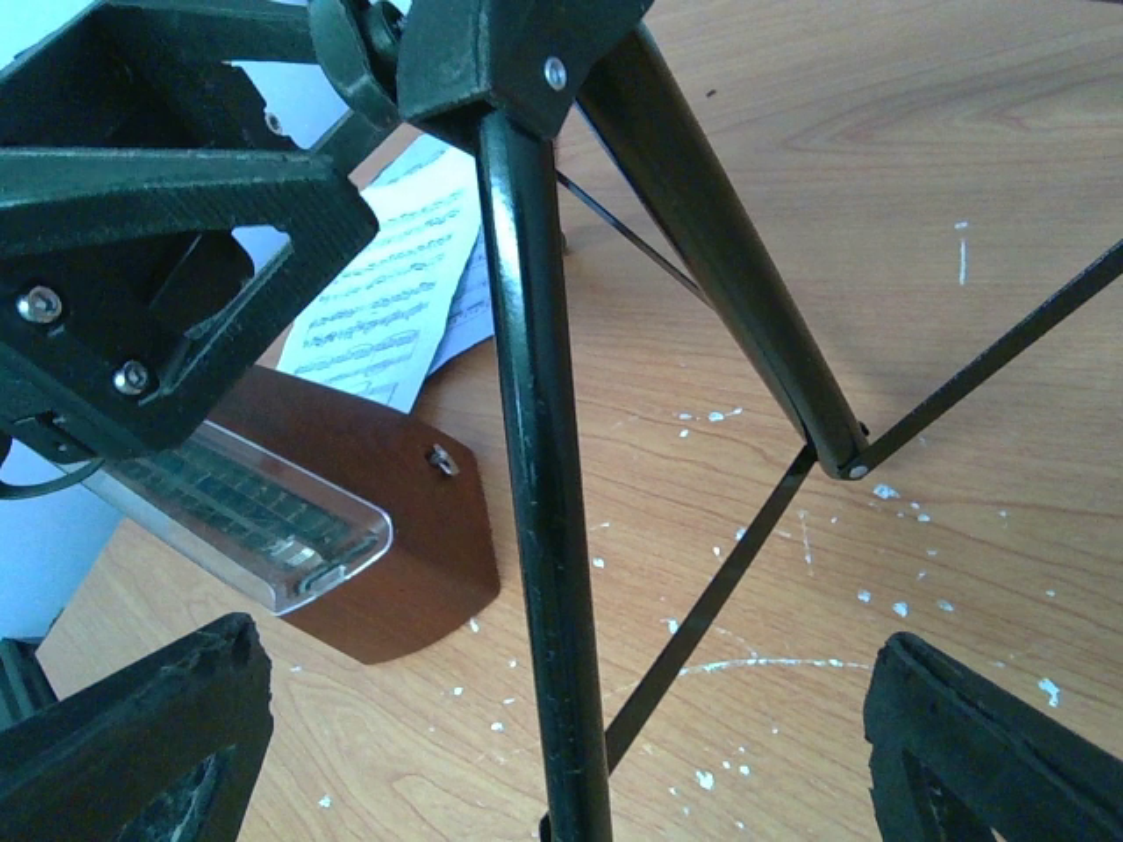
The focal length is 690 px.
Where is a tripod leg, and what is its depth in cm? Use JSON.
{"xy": [516, 162], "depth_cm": 10.5}
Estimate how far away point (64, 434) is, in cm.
14.9
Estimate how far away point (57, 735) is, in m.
0.065
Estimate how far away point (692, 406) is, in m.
0.323
